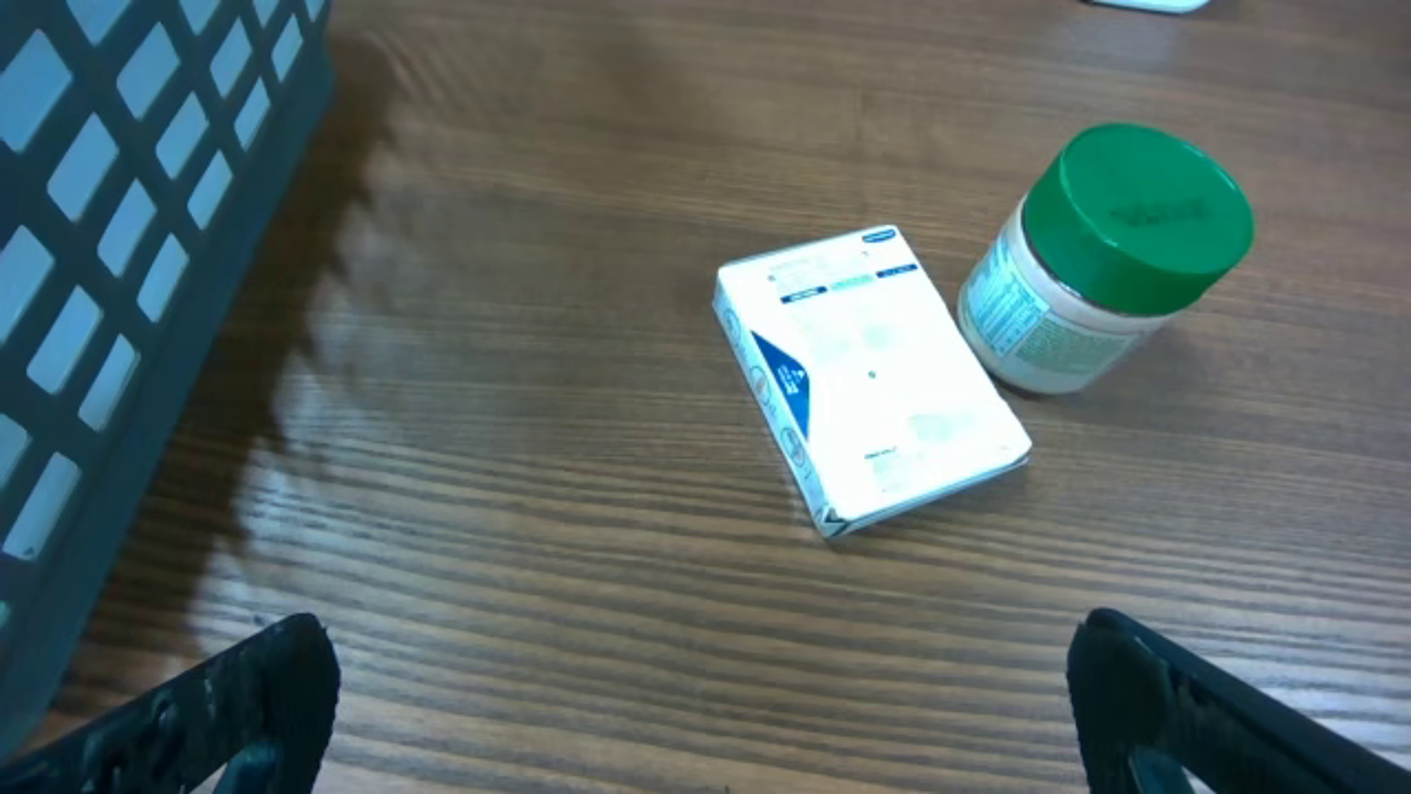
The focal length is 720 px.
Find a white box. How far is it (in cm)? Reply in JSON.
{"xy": [894, 426], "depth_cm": 24.9}
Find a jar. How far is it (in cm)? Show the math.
Location: (1129, 230)
Opposite edges: (1030, 194), (1161, 325)
Apparent span = √((1161 - 1030)² + (325 - 194)²) = 185 px
True span ≈ 6.2 cm
Depth = focal length · true span / apparent span = 720 · 6.2 / 185 = 24.1 cm
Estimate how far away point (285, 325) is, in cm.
27.1
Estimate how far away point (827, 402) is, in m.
0.251
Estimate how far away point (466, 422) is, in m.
0.259
